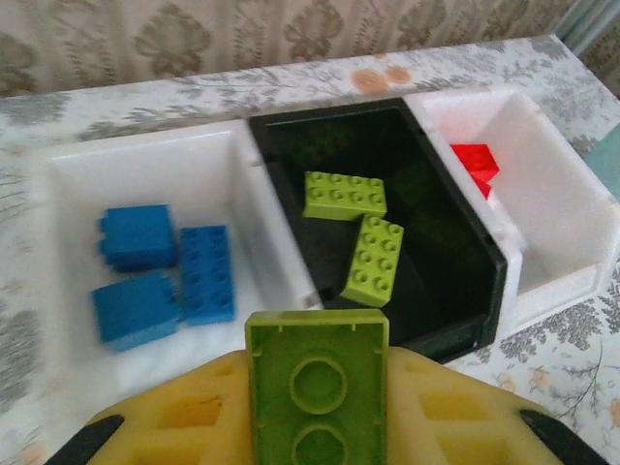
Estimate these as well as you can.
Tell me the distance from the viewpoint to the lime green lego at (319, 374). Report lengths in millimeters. 83
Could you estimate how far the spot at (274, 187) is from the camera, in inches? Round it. 9
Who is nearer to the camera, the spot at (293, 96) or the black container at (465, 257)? black container at (465, 257)
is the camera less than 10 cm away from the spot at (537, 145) no
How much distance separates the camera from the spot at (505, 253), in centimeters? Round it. 23
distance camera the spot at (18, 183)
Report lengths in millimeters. 268
